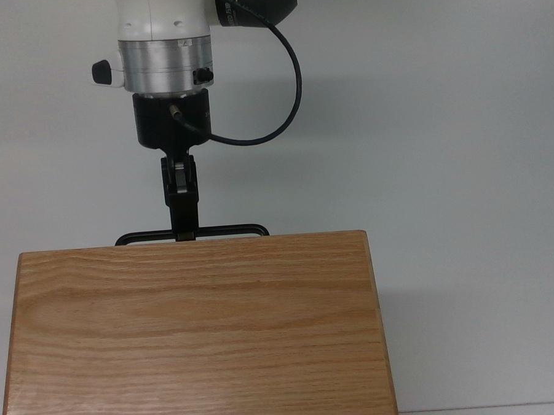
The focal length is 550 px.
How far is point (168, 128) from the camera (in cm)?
51.9
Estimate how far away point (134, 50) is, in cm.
49.5
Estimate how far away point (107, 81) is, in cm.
54.5
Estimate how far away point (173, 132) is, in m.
0.520
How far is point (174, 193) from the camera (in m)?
0.513
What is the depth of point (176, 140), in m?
0.523
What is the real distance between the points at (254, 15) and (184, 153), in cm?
16.4
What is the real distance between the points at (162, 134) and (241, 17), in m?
0.156
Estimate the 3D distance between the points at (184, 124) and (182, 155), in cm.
3.0
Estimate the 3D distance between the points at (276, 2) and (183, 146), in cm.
17.5
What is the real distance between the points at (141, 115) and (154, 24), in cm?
8.8
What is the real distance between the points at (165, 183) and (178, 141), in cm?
5.1
